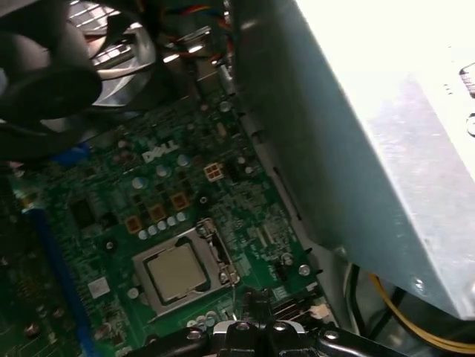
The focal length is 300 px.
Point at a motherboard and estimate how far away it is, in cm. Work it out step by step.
Location: (160, 217)
Endpoints: (65, 290), (280, 197)
Apparent size = √((280 - 65)² + (290 - 197)²) = 234 px
Physical size ≈ 16.3 cm
Depth = focal length × physical size / apparent size = 300 × 16.3 / 234 = 20.9 cm
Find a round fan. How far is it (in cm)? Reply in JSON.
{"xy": [53, 76], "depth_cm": 10.7}
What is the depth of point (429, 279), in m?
0.076
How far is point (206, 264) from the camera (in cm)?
20.7
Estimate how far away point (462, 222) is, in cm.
7.2
